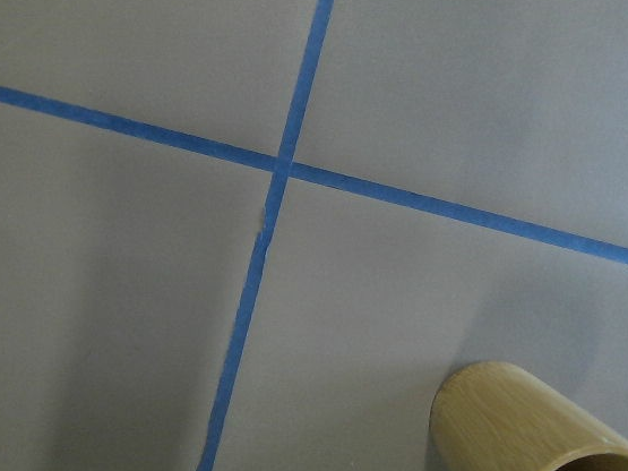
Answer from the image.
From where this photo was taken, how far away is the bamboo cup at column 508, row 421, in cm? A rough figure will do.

Roughly 29 centimetres from the viewpoint.

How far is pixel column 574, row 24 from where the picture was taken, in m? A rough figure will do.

I'd estimate 0.34 metres.

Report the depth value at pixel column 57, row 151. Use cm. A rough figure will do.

Approximately 34 centimetres.

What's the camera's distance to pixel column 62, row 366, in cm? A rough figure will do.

Approximately 34 centimetres.

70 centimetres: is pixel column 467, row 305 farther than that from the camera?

no

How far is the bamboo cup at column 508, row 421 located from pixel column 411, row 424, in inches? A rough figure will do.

Roughly 3 inches in a straight line.

